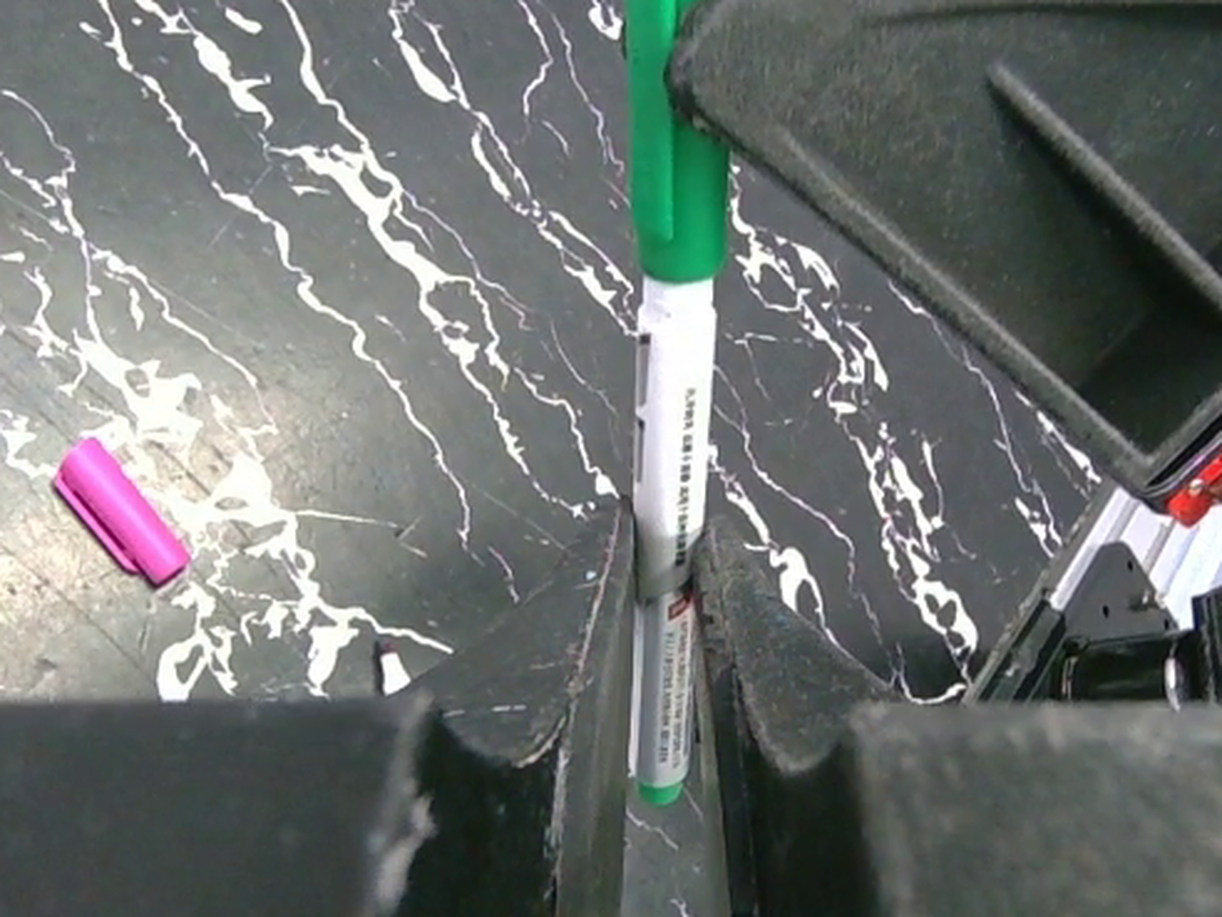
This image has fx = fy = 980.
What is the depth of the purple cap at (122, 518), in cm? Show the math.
Physical size: about 4.1 cm
Edges: (70, 455), (171, 577)
Size in pixels = sqrt((171 - 70)^2 + (577 - 455)^2) = 158 px
Distance from the camera = focal length * physical size / size in pixels = 980 * 4.1 / 158 = 25.4 cm
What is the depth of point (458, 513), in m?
0.318
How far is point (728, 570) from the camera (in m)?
0.116
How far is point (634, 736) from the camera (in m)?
0.155
